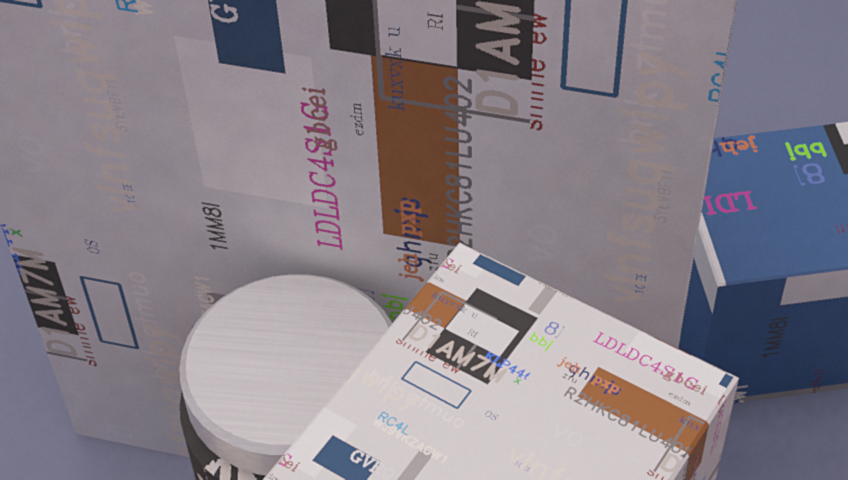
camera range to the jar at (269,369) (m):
0.424
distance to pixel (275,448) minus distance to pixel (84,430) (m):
-0.151
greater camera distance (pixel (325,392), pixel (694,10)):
pixel (325,392)
